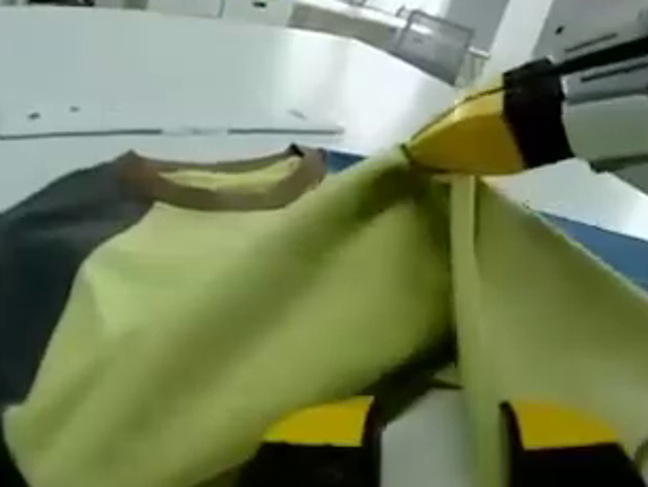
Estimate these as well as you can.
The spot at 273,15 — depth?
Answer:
2.216 meters
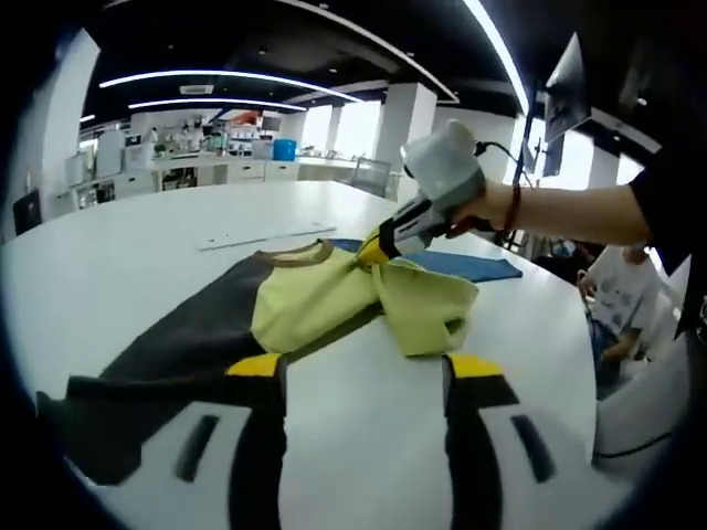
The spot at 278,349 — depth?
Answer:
0.182 meters
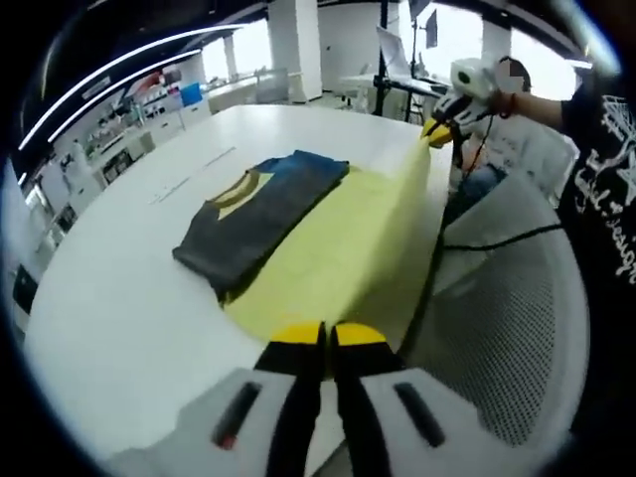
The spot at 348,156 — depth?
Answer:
0.463 meters
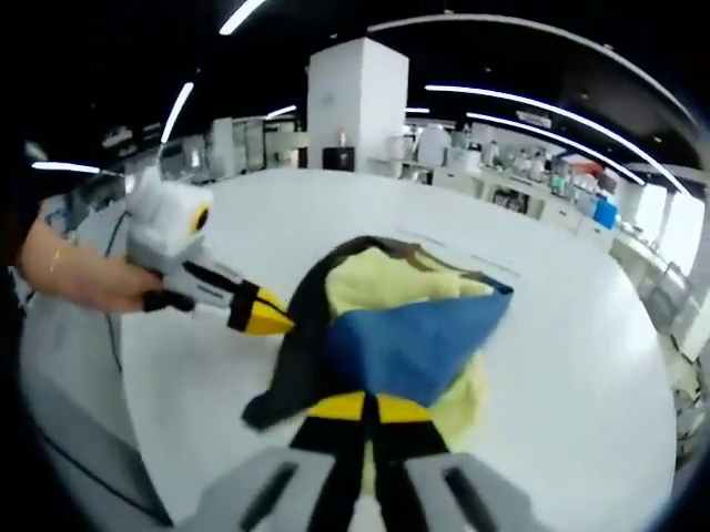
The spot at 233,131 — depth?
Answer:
4.212 meters
